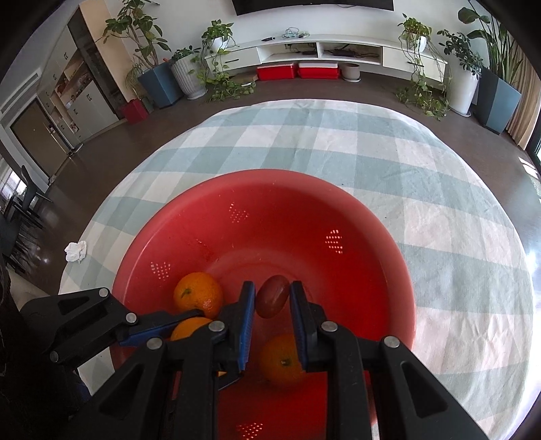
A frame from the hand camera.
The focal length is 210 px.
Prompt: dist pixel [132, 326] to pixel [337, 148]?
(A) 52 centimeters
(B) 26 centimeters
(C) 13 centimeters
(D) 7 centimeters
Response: (B) 26 centimeters

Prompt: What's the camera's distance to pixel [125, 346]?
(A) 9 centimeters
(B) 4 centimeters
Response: (A) 9 centimeters

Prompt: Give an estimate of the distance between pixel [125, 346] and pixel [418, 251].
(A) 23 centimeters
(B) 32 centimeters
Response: (A) 23 centimeters

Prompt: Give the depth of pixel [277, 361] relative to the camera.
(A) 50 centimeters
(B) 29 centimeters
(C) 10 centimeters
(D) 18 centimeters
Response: (C) 10 centimeters

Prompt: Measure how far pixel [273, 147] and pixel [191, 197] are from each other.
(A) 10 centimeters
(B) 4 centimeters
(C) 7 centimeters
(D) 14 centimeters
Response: (D) 14 centimeters

